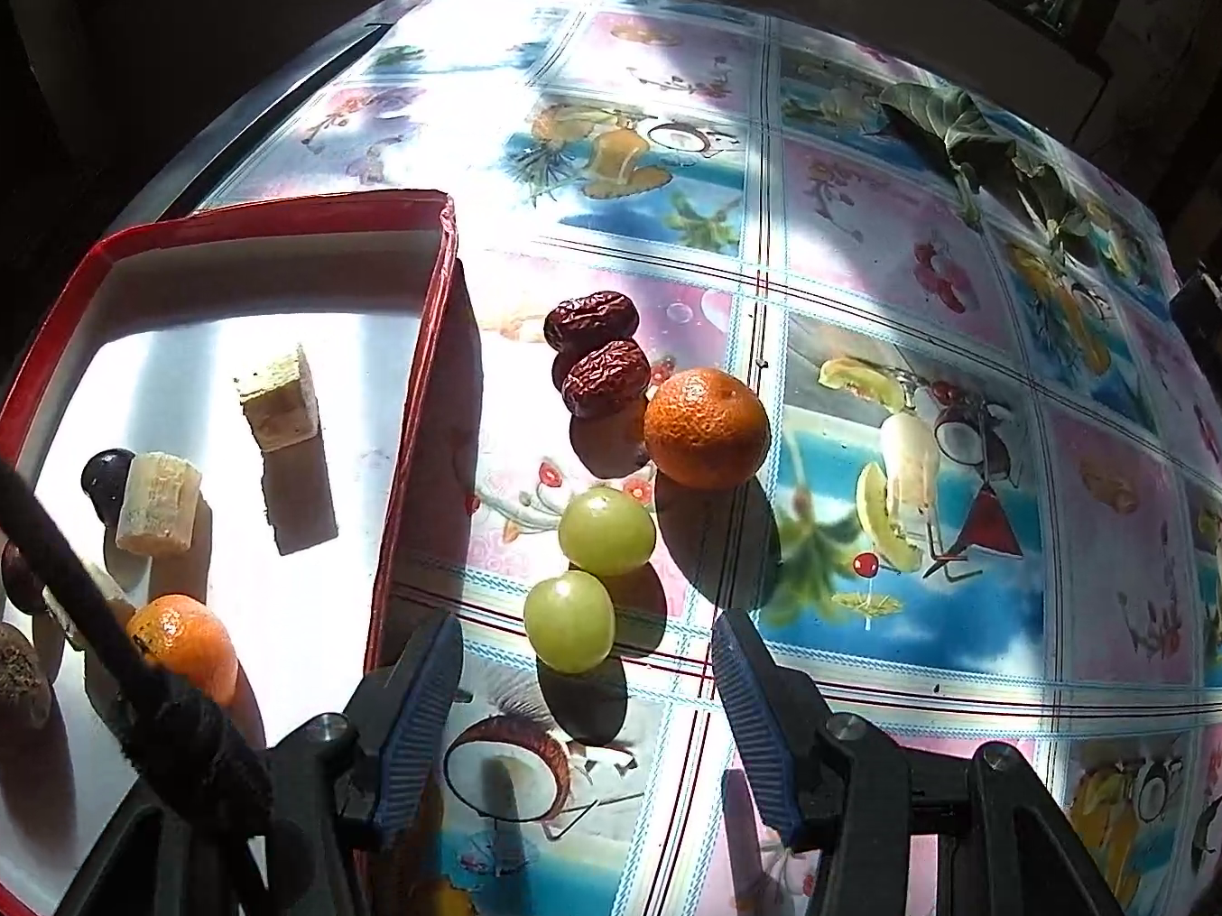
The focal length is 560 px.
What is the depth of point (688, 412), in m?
0.149
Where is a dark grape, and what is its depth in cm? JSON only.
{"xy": [114, 469], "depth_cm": 14.0}
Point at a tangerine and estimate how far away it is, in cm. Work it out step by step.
Location: (706, 429)
Opposite edges: (652, 398), (761, 463)
Size in the image = sqrt((761 - 652)**2 + (463 - 398)**2) = 127 px
Real size ~ 3.6 cm
Depth = focal length * real size / size in the image = 560 * 3.6 / 127 = 15.9 cm
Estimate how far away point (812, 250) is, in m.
0.225
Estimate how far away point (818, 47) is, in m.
0.329
